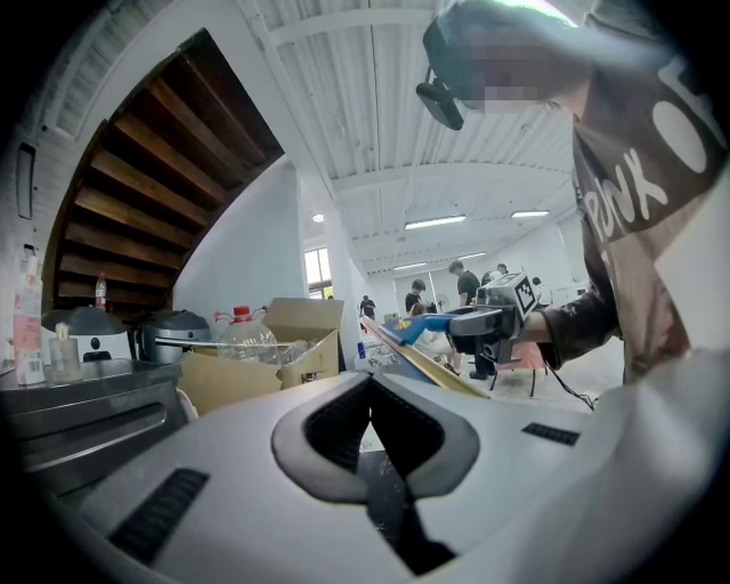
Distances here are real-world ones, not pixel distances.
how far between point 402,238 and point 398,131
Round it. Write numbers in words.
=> Two hundred thirty-four centimetres
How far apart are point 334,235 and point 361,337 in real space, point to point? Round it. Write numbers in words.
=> One hundred thirty-seven centimetres
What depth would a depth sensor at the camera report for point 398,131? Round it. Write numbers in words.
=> One hundred thirty-seven centimetres
